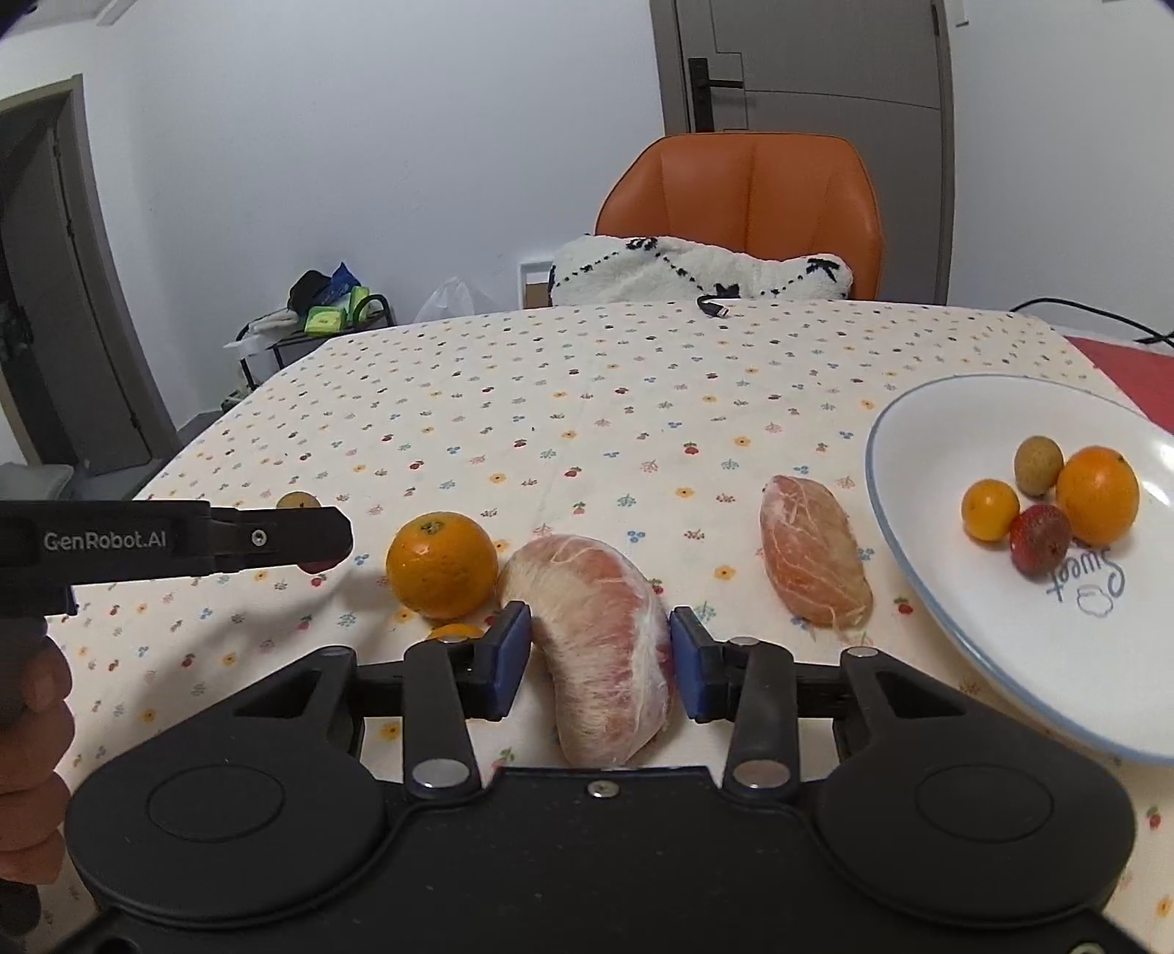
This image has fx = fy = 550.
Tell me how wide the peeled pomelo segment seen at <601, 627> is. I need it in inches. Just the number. 1.2
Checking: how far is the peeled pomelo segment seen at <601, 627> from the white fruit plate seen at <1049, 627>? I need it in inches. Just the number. 6.0
